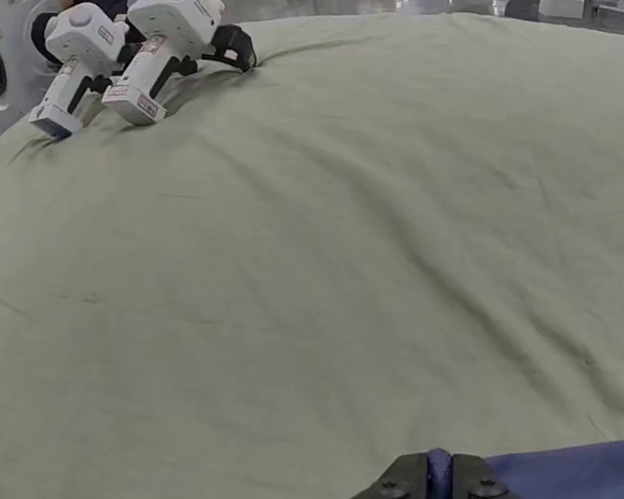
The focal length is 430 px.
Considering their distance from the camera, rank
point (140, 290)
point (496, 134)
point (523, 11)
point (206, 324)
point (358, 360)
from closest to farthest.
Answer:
point (358, 360)
point (206, 324)
point (140, 290)
point (496, 134)
point (523, 11)

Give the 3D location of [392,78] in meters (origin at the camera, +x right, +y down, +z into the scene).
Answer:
(0.090, -0.211, 0.496)

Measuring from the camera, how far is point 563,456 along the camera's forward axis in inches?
5.11

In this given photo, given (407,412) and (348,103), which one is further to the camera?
(348,103)

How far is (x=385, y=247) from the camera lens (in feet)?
0.894

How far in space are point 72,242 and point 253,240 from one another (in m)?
0.184

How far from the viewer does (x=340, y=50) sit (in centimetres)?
61.0

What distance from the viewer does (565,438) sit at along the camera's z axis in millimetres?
157

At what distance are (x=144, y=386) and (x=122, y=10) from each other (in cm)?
165.8

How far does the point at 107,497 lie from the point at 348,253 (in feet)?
0.660

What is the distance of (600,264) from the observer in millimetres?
226

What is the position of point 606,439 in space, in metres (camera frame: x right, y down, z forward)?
(0.130, 0.089, 0.149)

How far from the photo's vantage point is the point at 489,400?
0.182 metres

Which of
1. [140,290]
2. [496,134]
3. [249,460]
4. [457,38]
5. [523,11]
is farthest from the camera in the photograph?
[523,11]

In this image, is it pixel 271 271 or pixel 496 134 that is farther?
pixel 496 134

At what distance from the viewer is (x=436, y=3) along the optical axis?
3.040 metres

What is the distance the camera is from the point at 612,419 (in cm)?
15.5

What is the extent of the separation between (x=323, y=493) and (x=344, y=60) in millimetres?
543

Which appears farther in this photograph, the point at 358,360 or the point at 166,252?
the point at 166,252

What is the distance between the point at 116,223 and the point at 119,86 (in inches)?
9.67

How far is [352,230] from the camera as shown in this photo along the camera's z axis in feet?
0.956

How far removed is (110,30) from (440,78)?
529 millimetres

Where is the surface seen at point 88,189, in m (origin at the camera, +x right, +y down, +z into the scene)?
(-0.242, -0.064, 0.426)
